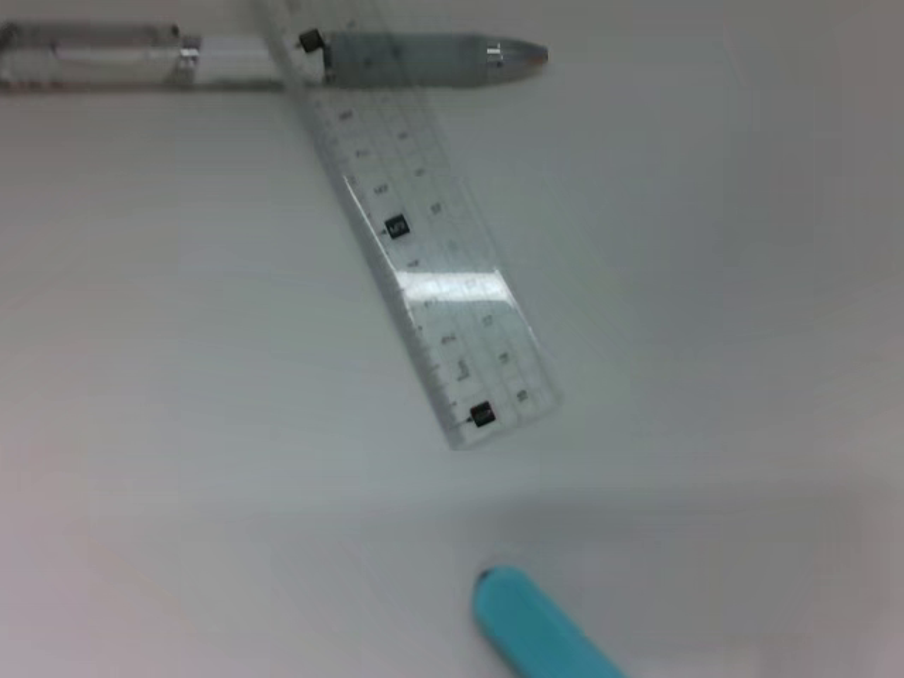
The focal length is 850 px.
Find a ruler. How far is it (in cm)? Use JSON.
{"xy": [421, 233], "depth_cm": 21.1}
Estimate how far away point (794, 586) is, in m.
0.20
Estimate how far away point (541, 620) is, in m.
0.18
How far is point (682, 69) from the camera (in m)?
0.23
